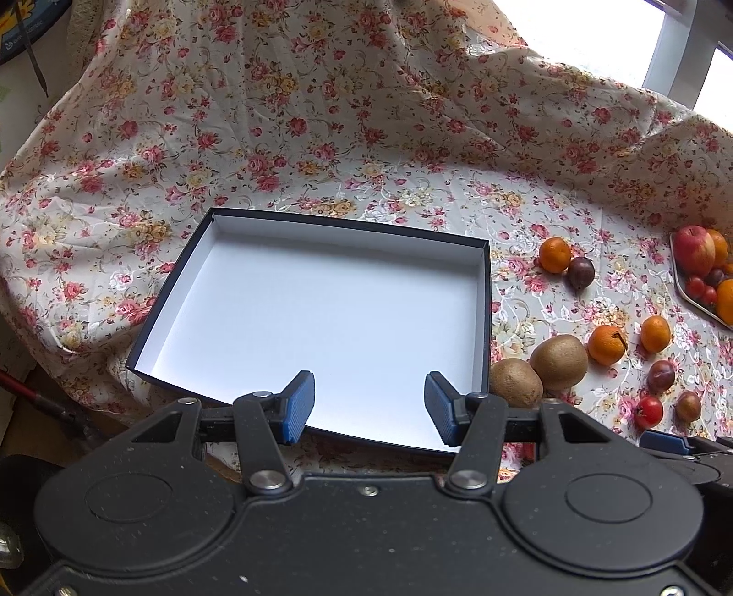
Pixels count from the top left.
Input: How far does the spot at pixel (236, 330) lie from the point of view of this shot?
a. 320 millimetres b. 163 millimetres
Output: a.
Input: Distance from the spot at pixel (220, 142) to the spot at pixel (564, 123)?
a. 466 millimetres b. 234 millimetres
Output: a.
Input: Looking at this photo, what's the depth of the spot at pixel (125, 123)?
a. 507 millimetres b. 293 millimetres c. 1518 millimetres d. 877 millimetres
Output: b.
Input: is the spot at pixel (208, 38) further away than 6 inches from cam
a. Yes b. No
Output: a.
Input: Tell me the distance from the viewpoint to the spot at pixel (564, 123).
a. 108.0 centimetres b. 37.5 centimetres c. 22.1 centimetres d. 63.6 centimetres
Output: b.
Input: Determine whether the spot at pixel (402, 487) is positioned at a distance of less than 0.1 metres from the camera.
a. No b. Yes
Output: b.
